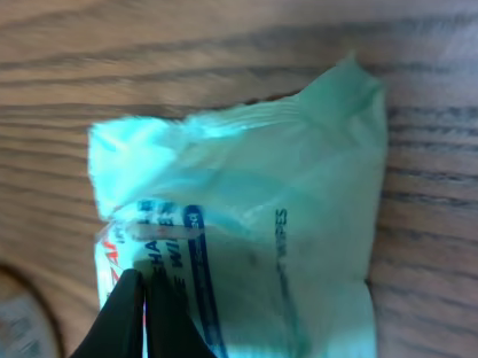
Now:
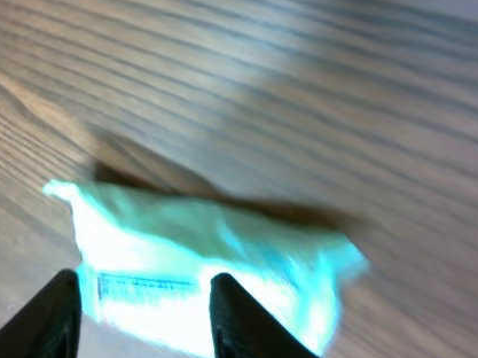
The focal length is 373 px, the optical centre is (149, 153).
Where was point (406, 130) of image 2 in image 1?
out of view
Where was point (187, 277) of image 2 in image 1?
out of view
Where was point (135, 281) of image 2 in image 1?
out of view
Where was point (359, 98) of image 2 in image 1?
out of view
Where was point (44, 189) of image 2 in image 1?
out of view
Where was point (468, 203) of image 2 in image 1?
out of view
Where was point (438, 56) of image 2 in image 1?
out of view
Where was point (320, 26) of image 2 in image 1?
out of view
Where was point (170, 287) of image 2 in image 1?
out of view
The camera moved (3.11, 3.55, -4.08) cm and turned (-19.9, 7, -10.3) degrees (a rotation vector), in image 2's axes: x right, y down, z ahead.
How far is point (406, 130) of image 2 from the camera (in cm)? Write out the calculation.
Same point in image 1: out of view, so can't triangulate
Estimated depth ≈ 12.5 cm
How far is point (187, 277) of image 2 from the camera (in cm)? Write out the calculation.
Same point in image 1: out of view, so can't triangulate
Estimated depth ≈ 15.4 cm
